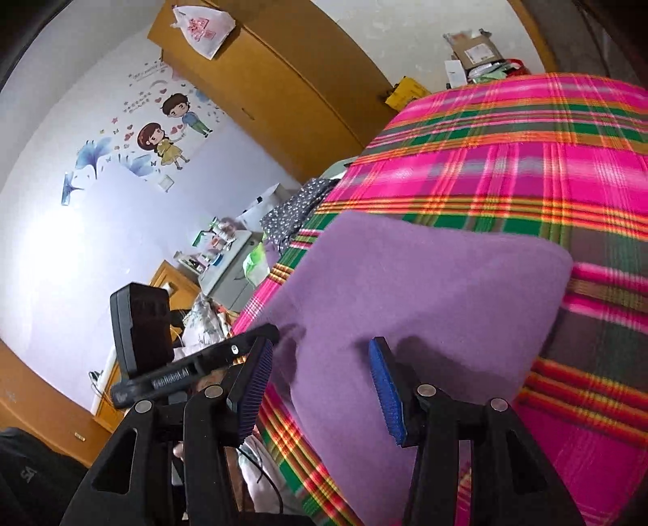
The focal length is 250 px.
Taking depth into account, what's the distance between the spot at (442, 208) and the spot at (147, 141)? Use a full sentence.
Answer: The direct distance between the spot at (442, 208) and the spot at (147, 141) works out to 182.7 cm.
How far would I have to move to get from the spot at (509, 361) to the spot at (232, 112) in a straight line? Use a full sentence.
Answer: As the crow flies, the spot at (509, 361) to the spot at (232, 112) is 171.7 cm.
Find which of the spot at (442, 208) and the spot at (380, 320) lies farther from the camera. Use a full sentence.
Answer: Seen from the camera, of the spot at (442, 208) and the spot at (380, 320) the further one is the spot at (442, 208).
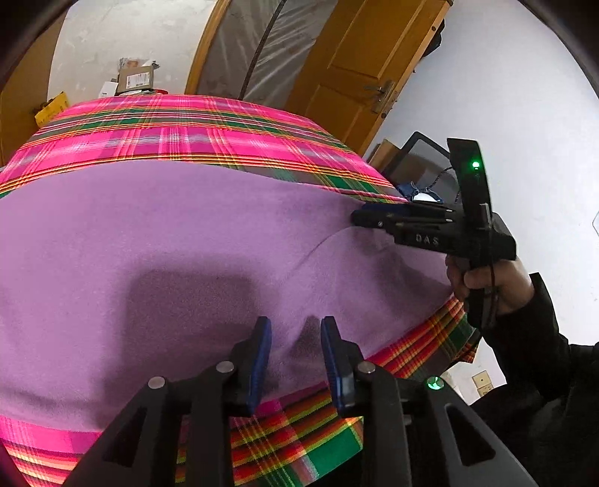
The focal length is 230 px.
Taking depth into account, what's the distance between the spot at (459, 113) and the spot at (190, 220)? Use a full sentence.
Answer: The direct distance between the spot at (459, 113) and the spot at (190, 220) works out to 124.4 cm.
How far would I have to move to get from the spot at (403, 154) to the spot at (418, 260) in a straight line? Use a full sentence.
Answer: As the crow flies, the spot at (403, 154) to the spot at (418, 260) is 88.0 cm.
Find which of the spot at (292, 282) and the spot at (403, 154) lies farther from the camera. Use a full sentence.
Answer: Seen from the camera, of the spot at (292, 282) and the spot at (403, 154) the further one is the spot at (403, 154).
